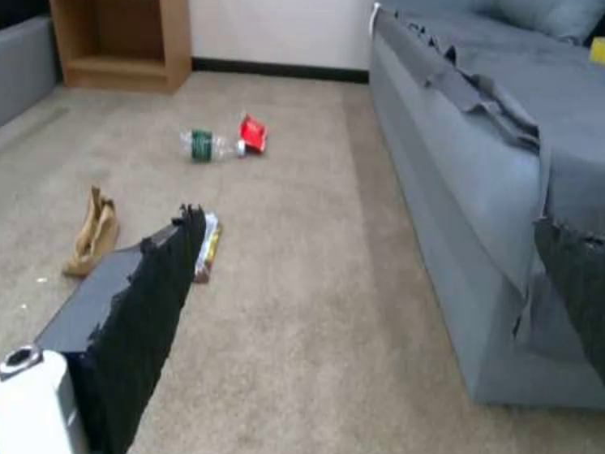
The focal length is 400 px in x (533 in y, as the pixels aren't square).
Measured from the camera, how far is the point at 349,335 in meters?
0.681

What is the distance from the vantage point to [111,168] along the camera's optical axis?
1102 mm

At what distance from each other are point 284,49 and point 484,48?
118.7 centimetres

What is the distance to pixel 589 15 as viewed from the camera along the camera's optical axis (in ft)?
3.167

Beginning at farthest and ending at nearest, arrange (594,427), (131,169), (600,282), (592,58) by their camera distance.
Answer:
(131,169) > (592,58) > (594,427) > (600,282)

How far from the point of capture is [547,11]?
1040mm

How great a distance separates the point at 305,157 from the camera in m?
1.218

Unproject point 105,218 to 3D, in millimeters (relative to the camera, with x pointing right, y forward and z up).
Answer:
(-394, 828, 13)

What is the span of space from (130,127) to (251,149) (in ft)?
1.372

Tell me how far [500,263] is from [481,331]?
11.6 cm

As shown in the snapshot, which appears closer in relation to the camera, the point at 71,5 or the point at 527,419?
the point at 527,419

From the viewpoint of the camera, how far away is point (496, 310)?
1.678 ft

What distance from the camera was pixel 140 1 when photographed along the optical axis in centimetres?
171.6

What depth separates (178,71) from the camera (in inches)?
66.31

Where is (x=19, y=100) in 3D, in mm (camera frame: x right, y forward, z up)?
(-907, 1339, 306)

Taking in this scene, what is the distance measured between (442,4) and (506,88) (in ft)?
3.738

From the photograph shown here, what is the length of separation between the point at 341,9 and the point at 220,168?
0.972m

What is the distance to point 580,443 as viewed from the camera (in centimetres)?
53.2

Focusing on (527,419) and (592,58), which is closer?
(527,419)

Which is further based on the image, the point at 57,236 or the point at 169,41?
the point at 169,41

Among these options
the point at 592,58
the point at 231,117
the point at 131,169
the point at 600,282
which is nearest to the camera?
the point at 600,282

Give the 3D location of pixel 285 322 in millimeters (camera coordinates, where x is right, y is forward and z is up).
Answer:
(-29, 700, -127)

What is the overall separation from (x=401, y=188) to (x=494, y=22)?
1.675 feet
